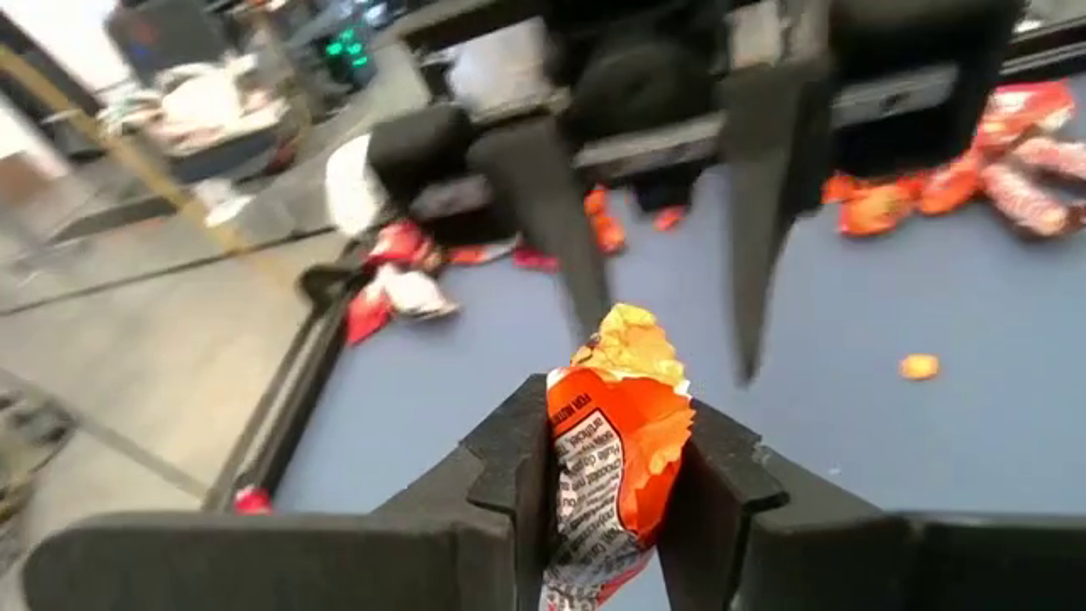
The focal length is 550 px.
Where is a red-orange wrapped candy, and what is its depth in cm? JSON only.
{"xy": [613, 431], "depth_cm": 7.9}
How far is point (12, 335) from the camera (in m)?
3.23
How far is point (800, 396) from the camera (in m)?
0.34
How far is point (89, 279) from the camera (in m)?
3.53
